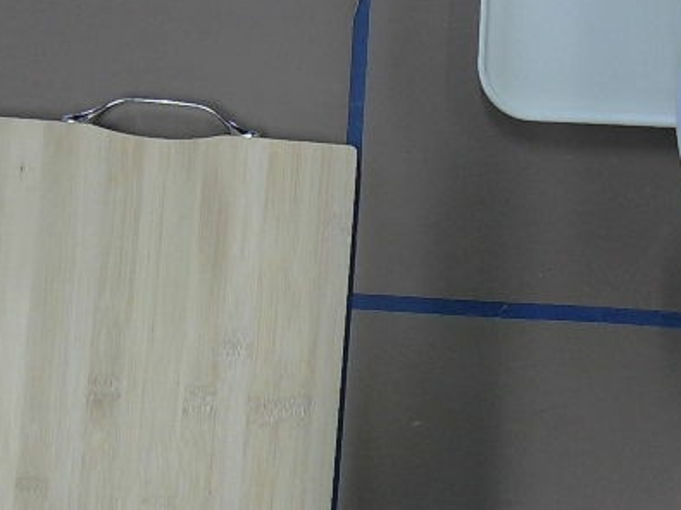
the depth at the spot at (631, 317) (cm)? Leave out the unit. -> 49.9
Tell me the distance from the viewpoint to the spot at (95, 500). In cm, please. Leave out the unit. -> 49.1
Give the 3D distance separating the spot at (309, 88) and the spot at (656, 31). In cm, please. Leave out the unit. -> 22.0
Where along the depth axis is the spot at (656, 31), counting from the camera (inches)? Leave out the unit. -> 19.6
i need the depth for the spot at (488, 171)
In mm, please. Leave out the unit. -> 499
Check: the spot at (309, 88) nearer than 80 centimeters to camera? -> Yes.
